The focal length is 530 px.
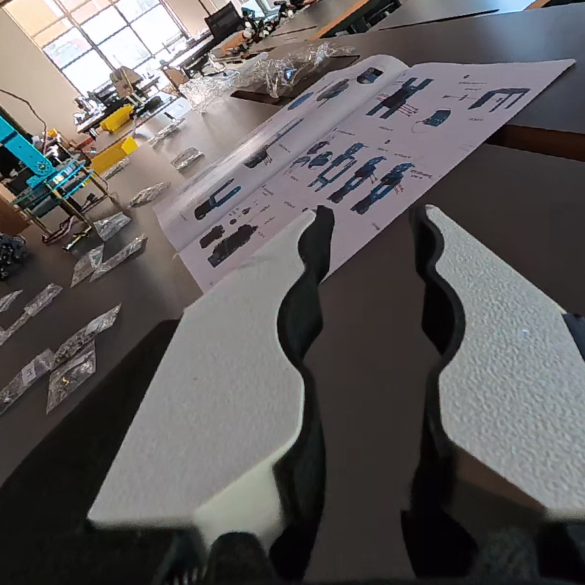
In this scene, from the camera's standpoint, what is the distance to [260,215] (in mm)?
436

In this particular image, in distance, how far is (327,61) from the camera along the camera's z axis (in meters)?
0.727

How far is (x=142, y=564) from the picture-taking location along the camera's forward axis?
0.065 meters

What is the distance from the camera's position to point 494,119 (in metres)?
0.324

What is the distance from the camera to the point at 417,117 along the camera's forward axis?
40.0cm

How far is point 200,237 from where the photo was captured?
19.06 inches

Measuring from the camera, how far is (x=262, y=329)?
0.311 ft

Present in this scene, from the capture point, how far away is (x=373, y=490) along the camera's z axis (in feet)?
0.612
